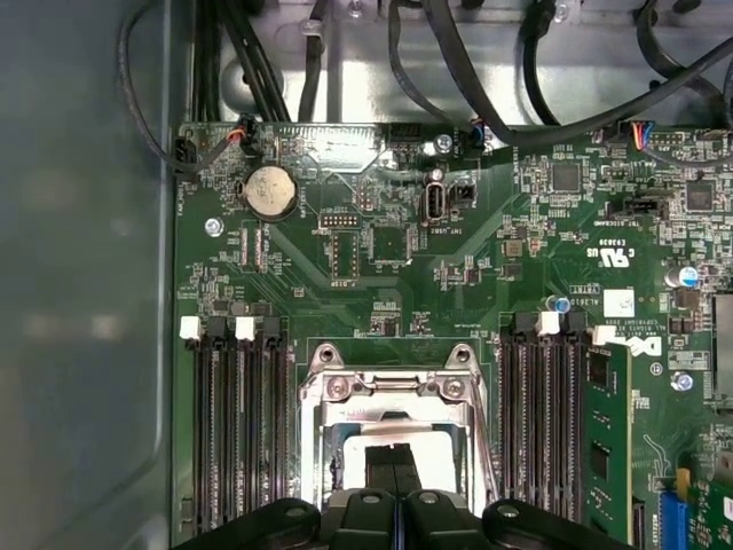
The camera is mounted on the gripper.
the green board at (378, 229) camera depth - 18.8 centimeters.
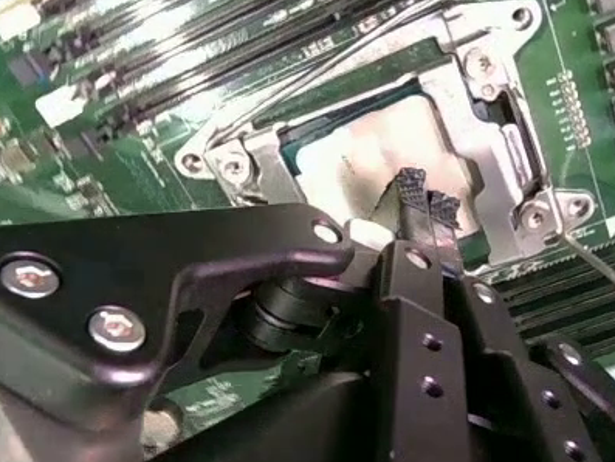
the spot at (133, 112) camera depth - 16.6 centimeters.
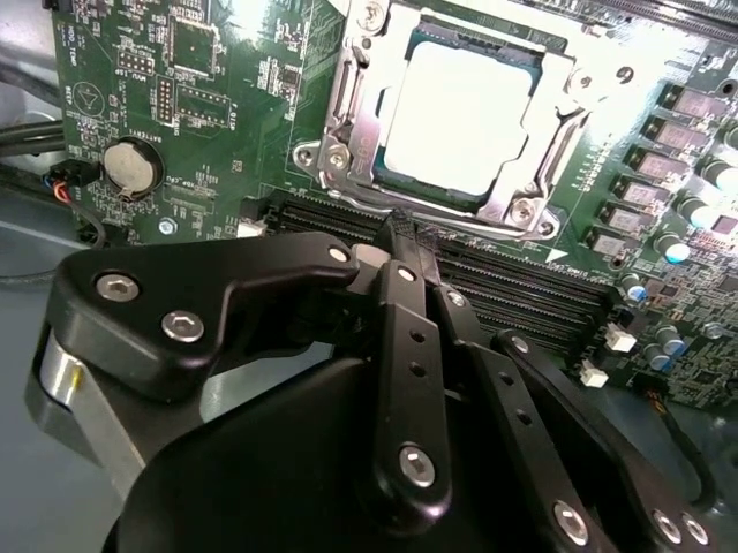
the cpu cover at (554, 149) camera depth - 15.3 centimeters.
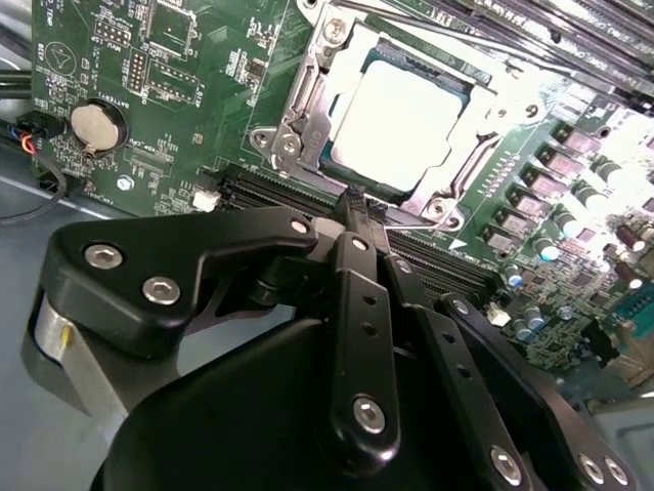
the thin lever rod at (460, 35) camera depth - 14.4 centimeters.
